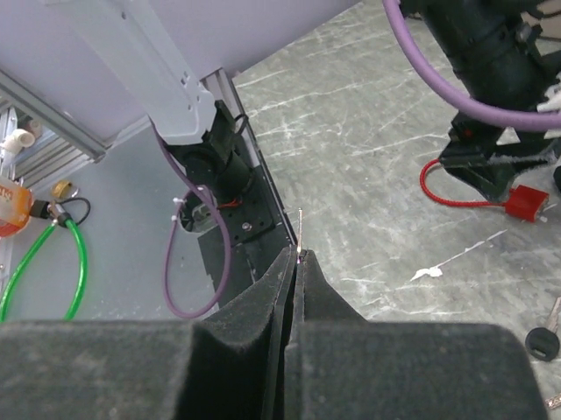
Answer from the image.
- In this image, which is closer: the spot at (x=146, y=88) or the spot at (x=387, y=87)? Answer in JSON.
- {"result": "spot at (x=146, y=88)"}
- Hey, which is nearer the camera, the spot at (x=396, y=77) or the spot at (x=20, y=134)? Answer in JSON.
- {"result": "spot at (x=396, y=77)"}
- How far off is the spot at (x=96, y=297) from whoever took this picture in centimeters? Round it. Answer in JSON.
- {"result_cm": 60}
